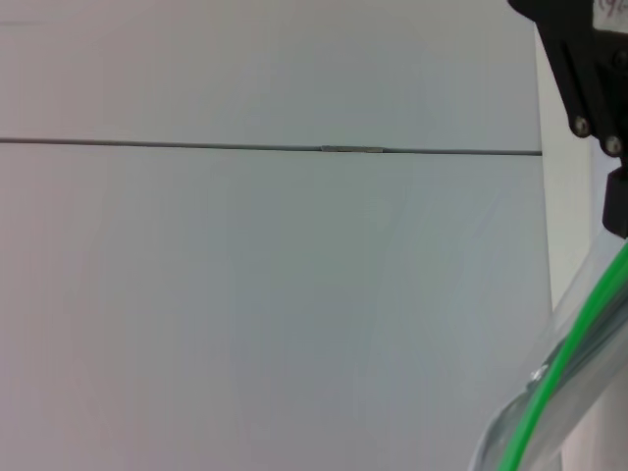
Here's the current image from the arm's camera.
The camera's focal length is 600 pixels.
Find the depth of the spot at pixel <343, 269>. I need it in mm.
412 mm.
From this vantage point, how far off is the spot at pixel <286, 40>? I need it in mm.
445 mm.
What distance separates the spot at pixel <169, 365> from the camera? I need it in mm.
397 mm.
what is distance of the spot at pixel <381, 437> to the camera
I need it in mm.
390 mm.
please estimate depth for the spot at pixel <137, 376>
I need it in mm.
395 mm.
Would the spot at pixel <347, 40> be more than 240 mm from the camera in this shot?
Yes.
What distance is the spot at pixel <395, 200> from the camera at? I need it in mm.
422 mm.
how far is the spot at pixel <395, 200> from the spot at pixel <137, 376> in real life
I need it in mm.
211 mm.
